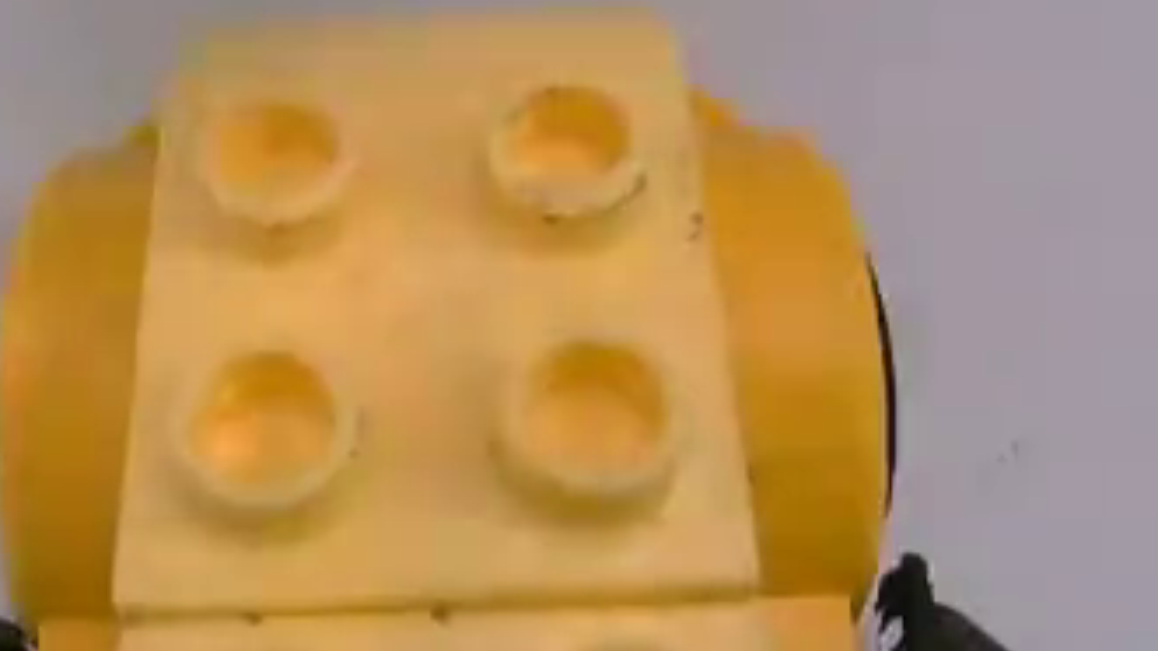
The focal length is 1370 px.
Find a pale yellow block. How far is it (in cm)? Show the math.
Position in the image: (404, 215)
Opposite edges: (144, 325), (718, 302)
Span in pixels = √((718 - 144)² + (325 - 302)²) = 574 px
Real span ≈ 2.9 cm
Depth = focal length × real span / span in pixels = 1370 × 2.9 / 574 = 6.9 cm
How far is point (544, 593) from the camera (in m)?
0.06
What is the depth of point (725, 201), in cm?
8.1
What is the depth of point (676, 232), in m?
0.07
